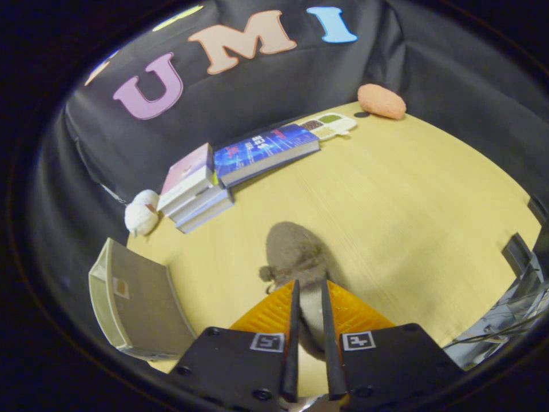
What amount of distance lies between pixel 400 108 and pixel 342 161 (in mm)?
315

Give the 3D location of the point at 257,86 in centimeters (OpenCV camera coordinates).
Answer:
(-9.8, -53.0, 58.7)

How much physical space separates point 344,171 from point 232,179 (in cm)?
26.1

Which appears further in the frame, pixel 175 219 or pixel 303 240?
pixel 175 219

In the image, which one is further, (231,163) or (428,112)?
(428,112)

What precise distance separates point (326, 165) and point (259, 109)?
1.528 feet

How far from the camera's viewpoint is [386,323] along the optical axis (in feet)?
0.216

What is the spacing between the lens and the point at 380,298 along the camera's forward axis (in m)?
0.197

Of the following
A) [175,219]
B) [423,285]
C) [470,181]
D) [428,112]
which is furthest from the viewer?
[428,112]

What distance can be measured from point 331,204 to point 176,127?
0.708 m

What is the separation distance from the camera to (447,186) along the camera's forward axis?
0.254 meters

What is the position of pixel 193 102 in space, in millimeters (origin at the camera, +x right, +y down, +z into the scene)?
(-345, -456, 578)

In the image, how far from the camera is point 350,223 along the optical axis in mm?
299

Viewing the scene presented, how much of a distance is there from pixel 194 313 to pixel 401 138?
68.9 centimetres

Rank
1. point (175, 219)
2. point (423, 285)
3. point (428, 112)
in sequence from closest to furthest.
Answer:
point (423, 285)
point (175, 219)
point (428, 112)

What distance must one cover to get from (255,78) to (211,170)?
1.537 ft

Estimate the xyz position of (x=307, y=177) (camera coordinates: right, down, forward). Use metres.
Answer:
(0.072, -0.074, 0.414)

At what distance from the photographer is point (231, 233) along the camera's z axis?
394 mm

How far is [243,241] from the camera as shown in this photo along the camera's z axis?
1.205 ft

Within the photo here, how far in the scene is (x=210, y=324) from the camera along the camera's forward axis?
0.270 m

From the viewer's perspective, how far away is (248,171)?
1.461 ft

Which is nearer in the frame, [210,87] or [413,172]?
[413,172]

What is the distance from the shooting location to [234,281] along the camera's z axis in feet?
1.037
